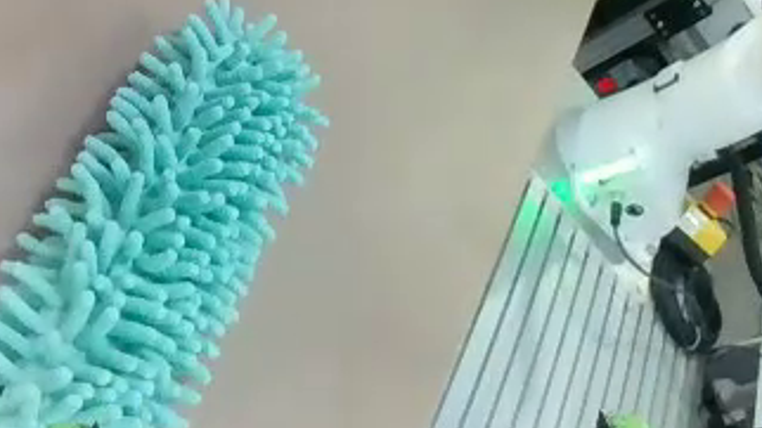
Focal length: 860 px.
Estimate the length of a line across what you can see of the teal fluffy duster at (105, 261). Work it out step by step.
Actual span ≈ 10.8 cm
Edges: (34, 221), (226, 329)
Span in the image = √((226 - 34)² + (329 - 221)²) = 220 px
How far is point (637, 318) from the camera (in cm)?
102.3
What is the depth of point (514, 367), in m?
0.832
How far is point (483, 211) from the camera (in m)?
0.639
